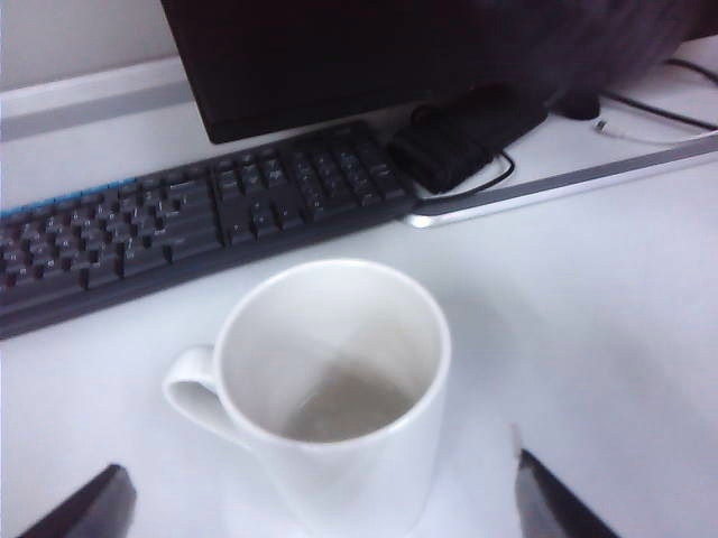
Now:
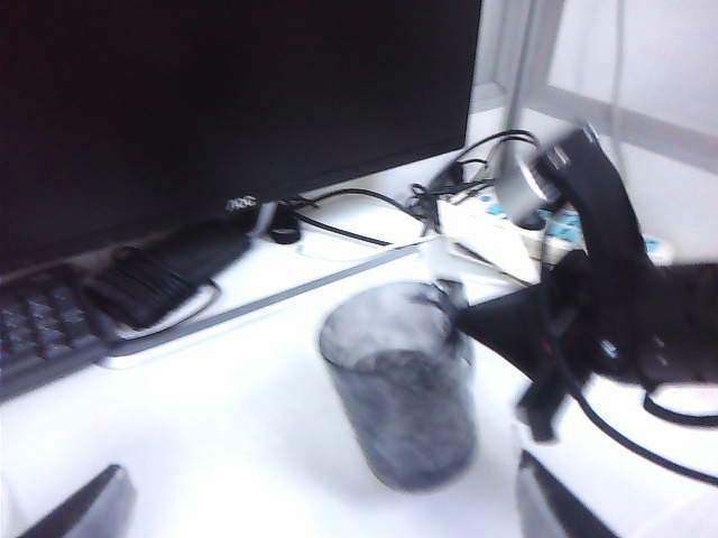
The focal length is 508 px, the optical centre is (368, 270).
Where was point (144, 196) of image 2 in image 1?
[474, 41]
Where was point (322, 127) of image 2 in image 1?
out of view
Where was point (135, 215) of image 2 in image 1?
[460, 64]
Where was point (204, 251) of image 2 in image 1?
[500, 117]
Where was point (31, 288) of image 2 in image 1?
[337, 140]
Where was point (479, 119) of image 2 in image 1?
out of view
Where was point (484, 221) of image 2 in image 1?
out of view
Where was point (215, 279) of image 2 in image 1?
[507, 150]
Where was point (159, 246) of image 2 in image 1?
[455, 108]
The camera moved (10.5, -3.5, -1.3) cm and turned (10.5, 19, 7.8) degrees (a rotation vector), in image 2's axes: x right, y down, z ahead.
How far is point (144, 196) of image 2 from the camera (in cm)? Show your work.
Match in image 1: (474, 41)
Lens distortion: small
With the camera's turn undone = (474, 41) rotated by (-10.5, -19, -7.8) degrees = (279, 147)
Disparity in x = 279 − 144 = 135 px
Pixels from centre = 279 − 368 = -89 px
Depth = (focal length × move right − pixels from centre × move ahead) ÷ disparity = (508 × 10.5 − (-89) × (-1.3)) ÷ 135 = (5334 − 115.7) ÷ 135 = 5218.3 ÷ 135 = 38.7 cm
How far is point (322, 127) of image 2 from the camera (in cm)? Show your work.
Match in image 1: out of view, so can't triangulate
Estimated depth ≈ 45.2 cm
